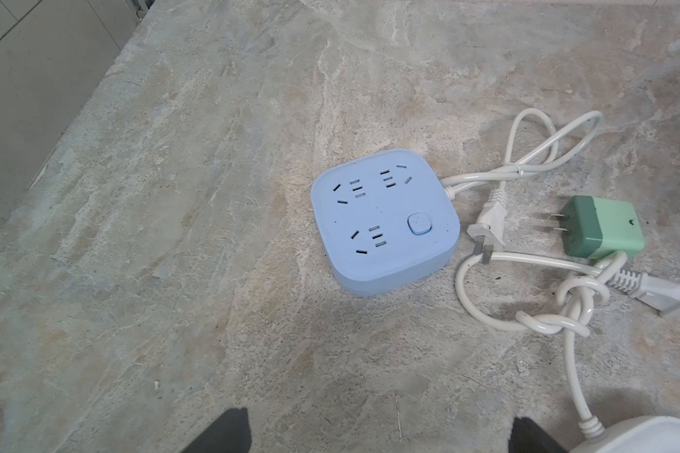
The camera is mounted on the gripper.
Input: Robot, how far forward along the tool axis is the blue square socket box at pixel column 382, row 227 from your fingertips? Report lengths in millimetres.
Output: 147 mm
Input: What lateral correction lines the TCP up with the blue square socket box at pixel column 382, row 227? Report lengths in millimetres.
Output: Right: 5 mm
